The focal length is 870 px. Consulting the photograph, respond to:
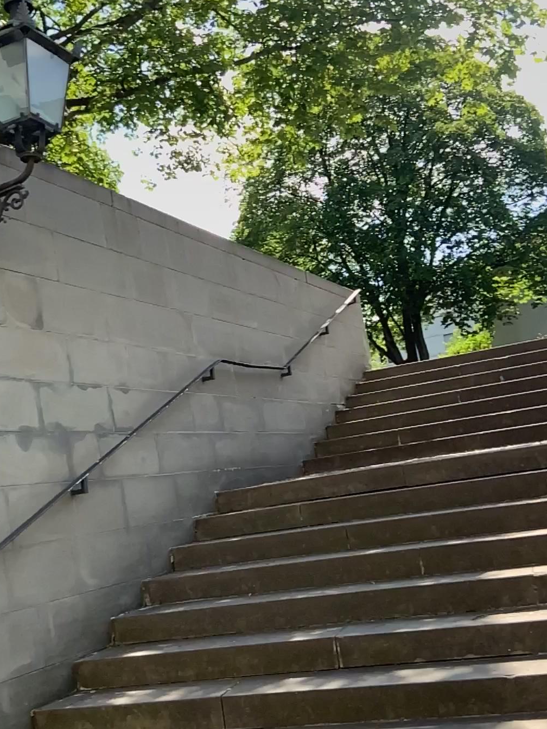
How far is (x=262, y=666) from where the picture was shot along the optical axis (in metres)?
3.95

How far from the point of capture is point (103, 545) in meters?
4.81

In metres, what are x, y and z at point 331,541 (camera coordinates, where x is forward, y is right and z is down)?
(4.95, 0.33, 1.02)

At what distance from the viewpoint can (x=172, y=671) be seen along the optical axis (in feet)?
13.3

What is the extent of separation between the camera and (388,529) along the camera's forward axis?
4912mm

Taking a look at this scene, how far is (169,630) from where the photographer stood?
4.40m

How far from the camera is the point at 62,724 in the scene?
3.79 m

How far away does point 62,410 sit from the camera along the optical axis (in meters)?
4.77

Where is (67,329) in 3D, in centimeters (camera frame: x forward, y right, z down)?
(497, -118, -20)

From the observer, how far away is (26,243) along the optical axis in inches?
194

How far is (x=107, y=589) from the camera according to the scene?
4.72 metres
